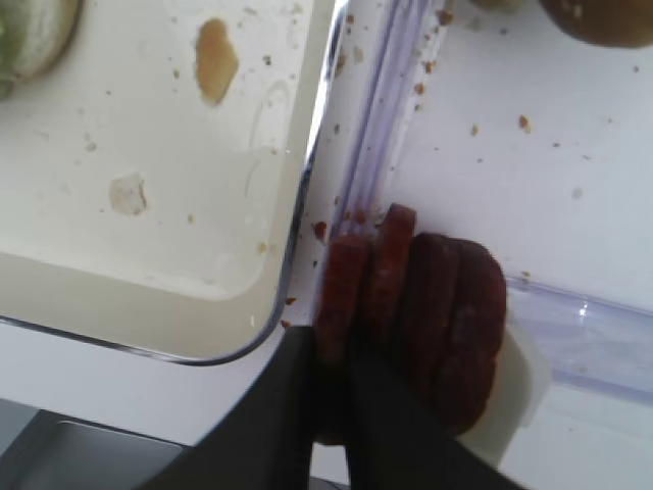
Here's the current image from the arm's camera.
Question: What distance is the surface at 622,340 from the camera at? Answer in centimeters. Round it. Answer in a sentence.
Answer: The surface at 622,340 sits 17 centimeters from the camera.

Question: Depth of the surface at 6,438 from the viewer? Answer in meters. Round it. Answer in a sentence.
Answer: The surface at 6,438 appears at a camera distance of 0.38 meters.

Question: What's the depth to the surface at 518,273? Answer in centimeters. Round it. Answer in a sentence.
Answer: The surface at 518,273 is at a depth of 17 centimeters.

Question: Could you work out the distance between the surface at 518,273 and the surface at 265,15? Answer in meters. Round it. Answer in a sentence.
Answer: The surface at 518,273 and the surface at 265,15 are 0.11 meters apart.

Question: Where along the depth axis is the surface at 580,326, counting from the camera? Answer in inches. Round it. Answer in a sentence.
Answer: Looking through the camera, the surface at 580,326 is about 7 inches away.

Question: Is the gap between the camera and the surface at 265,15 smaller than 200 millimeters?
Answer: yep

